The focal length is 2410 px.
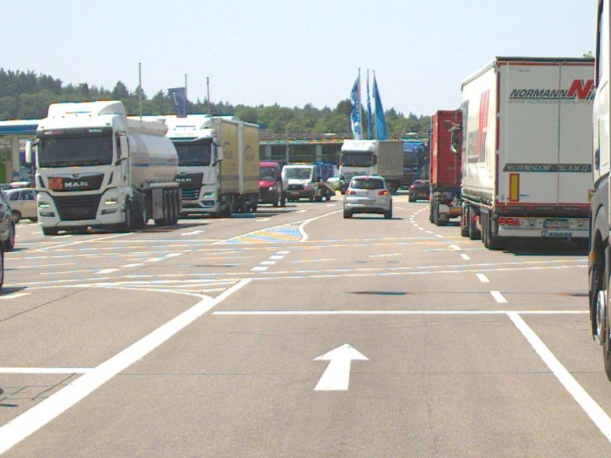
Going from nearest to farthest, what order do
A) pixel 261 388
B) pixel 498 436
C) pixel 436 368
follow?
pixel 498 436 → pixel 261 388 → pixel 436 368

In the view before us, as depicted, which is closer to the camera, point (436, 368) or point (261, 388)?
point (261, 388)

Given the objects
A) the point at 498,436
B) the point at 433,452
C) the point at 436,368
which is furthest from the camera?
the point at 436,368

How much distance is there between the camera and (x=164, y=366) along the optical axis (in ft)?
66.7

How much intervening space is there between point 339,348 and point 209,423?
6589mm

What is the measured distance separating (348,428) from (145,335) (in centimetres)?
912

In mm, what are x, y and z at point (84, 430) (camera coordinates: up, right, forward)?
(-1249, -1371, 15052)

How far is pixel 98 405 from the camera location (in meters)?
16.7

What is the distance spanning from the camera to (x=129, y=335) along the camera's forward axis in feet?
78.8

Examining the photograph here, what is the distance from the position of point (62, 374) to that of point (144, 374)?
658 millimetres

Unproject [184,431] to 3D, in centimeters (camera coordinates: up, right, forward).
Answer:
(-126, -75, 1512)

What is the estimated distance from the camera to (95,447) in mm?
14182

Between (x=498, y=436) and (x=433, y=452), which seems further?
(x=498, y=436)

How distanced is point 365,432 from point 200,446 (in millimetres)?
1329

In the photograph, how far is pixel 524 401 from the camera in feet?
55.7

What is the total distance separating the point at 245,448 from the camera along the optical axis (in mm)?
14018

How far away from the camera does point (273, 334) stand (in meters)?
24.3

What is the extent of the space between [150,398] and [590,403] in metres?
3.18

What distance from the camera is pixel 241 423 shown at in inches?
614

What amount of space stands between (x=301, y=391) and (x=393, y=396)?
83 centimetres

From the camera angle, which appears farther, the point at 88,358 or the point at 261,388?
the point at 88,358

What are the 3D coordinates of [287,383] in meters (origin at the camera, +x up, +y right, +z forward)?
(-1.19, -0.13, 18.65)

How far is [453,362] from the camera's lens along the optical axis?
66.8ft
